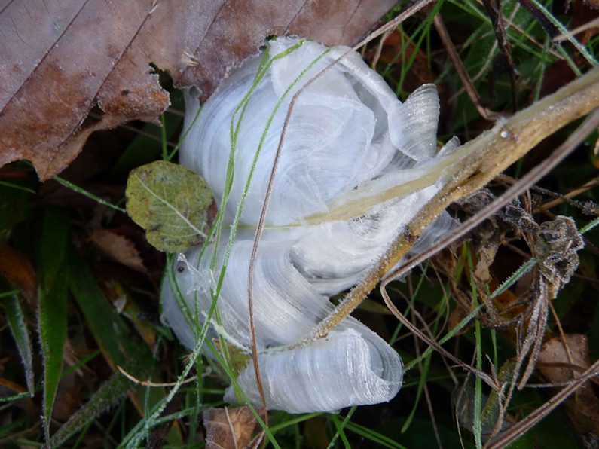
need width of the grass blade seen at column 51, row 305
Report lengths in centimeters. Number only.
0.6

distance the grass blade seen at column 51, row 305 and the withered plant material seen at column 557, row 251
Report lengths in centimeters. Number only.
11.8

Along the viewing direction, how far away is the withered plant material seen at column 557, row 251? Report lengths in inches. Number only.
7.7

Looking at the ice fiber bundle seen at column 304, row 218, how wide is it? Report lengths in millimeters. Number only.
59

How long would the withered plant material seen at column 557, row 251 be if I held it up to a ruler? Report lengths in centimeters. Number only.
1.7

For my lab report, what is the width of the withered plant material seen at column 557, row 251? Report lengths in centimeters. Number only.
1.0

